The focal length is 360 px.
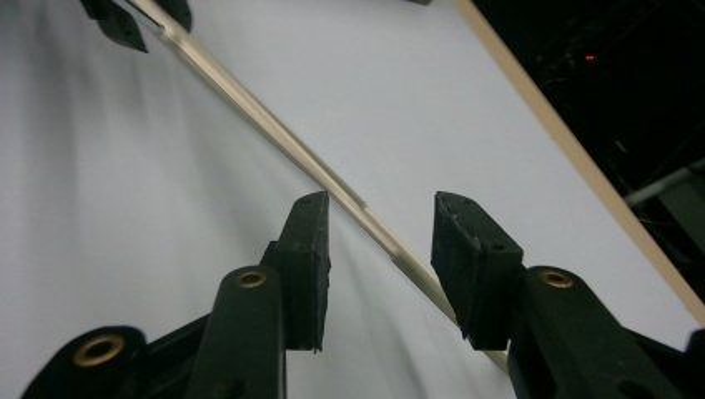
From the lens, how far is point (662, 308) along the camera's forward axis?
30.4 centimetres

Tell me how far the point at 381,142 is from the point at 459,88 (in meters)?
0.143

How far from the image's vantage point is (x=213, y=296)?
17.0cm

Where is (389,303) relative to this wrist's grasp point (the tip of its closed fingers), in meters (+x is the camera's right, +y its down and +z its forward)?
(0.013, 0.053, 0.093)

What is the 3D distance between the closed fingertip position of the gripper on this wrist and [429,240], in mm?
139

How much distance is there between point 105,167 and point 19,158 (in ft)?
0.112

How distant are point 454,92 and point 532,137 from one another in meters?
0.096

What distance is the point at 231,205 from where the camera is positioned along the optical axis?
0.200m

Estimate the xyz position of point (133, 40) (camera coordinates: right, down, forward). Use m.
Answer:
(-0.105, -0.076, 0.172)

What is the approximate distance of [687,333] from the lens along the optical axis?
0.983 ft

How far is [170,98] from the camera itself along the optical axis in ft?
0.725

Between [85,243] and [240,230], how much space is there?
6.8 centimetres

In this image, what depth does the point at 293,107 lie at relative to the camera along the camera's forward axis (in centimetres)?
25.9

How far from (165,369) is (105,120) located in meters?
0.185

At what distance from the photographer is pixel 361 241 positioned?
0.724 ft

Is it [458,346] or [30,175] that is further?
[458,346]

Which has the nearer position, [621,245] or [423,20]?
[621,245]

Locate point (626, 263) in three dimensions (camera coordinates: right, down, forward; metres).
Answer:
(0.244, 0.057, 0.319)

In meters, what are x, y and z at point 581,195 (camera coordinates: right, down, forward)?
(0.223, -0.004, 0.349)

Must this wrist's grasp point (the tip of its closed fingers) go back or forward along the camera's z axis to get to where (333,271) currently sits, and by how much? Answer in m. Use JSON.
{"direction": "forward", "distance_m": 0.090}

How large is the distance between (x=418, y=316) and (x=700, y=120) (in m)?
1.920

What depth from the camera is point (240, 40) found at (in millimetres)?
275

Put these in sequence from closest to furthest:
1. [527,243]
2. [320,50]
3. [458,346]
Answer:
1. [458,346]
2. [527,243]
3. [320,50]

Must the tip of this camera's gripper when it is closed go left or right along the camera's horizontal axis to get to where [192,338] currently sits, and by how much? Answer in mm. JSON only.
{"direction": "left", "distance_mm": 37}

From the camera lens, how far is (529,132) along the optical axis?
1.238ft

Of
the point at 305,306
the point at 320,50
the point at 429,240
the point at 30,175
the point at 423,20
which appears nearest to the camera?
the point at 305,306

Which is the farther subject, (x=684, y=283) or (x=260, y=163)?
(x=684, y=283)
